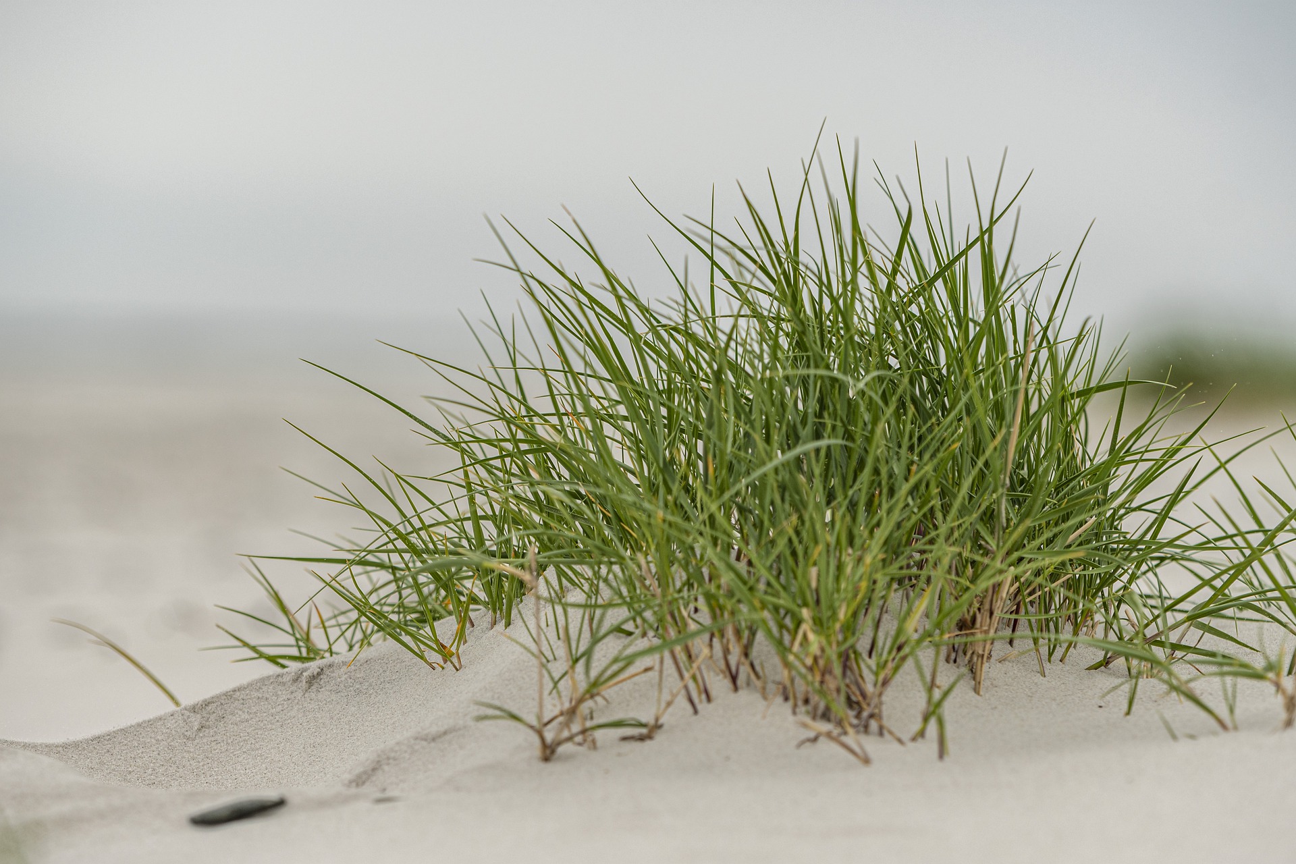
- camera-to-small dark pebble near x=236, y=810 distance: 67 cm.
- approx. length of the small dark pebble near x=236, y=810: 5 cm.
